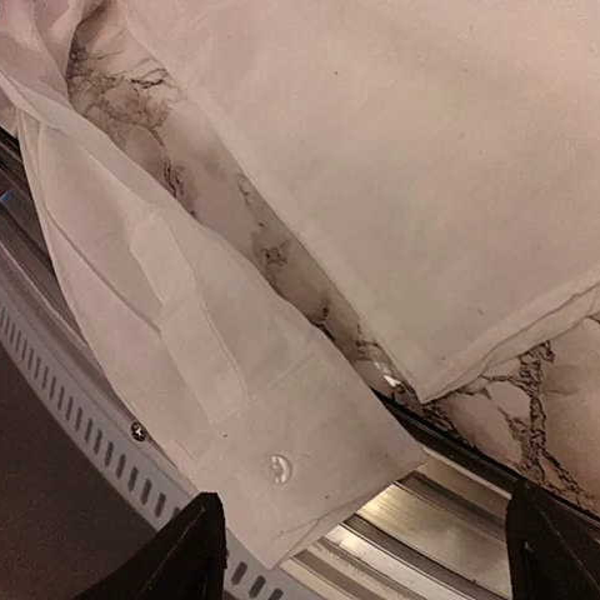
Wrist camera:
the small white button at column 278, row 469 distance from fingertips:
73 millimetres
end effector tip to the metal rail at column 455, row 500 distance:
65 millimetres
